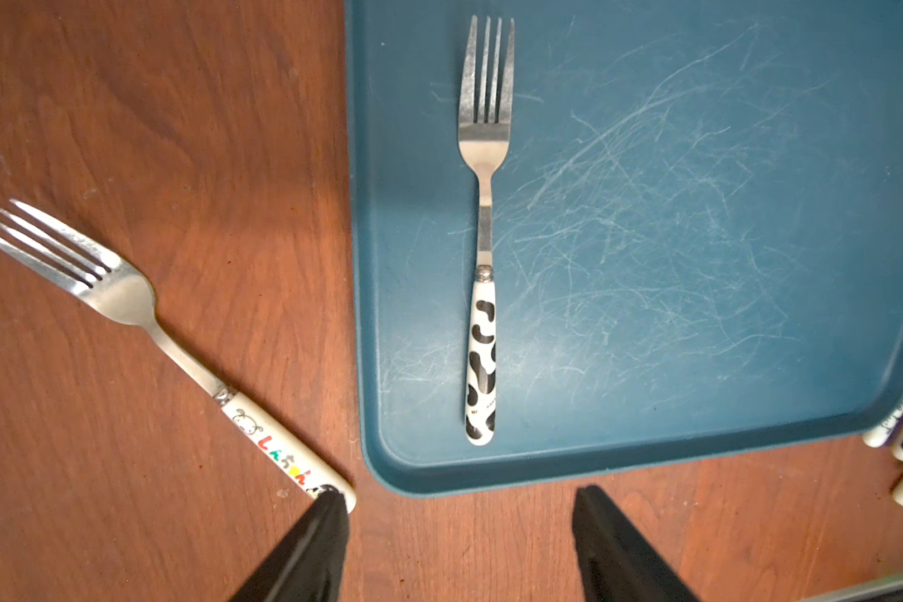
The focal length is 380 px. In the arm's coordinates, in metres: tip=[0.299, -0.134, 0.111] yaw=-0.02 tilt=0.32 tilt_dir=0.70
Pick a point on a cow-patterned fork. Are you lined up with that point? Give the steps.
Cow-patterned fork: pixel (484, 111)
Spot straight below the gripper: (419, 340)
Offset right in the image ≈ 0.031 m
Offset up in the image ≈ 0.098 m
Image right, in the arm's axes = (cos(yaw), sin(yaw)) = (cos(-0.02), sin(-0.02)) = (1.000, -0.020)
Image up, in the arm's axes = (-sin(yaw), cos(yaw)) = (0.020, 1.000)
Move = offset right * image right + offset up * image up = 0.031 * (1.000, -0.020) + 0.098 * (0.020, 1.000) = (0.033, 0.097) m
New position = tip + move = (0.299, -0.134) + (0.033, 0.097) = (0.332, -0.037) m
Length of the move = sqrt(0.033^2 + 0.097^2) = 0.102 m
Lined up (within 0.02 m)? 0.102 >= 0.02, so no
